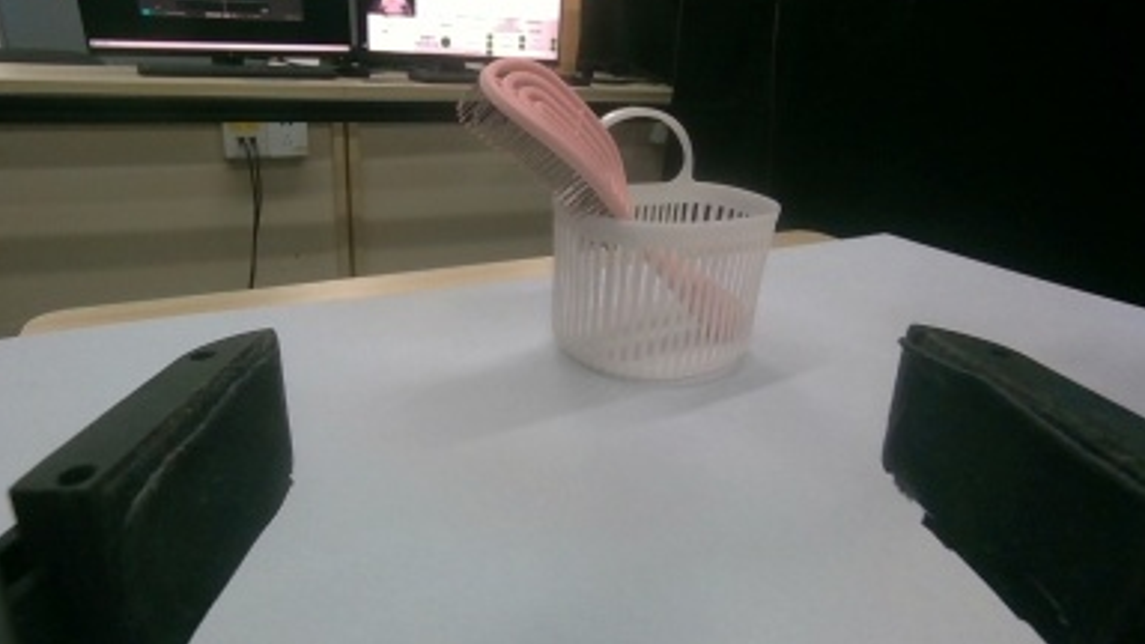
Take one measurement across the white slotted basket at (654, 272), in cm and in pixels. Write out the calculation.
True size ≈ 11.8 cm
Opposite edges: (555, 223), (761, 272)
Size in pixels = √((761 - 555)² + (272 - 223)²) = 212 px
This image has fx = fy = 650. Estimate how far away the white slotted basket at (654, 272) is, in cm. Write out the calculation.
Depth = focal length · true size / size in pixels = 650 · 11.8 / 212 = 36.2 cm
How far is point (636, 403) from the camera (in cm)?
34.6
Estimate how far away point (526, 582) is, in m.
0.23
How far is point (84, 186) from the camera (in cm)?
126.5
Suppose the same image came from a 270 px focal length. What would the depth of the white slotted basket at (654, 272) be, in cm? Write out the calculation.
Depth = focal length · true size / size in pixels = 270 · 11.8 / 212 = 15.0 cm
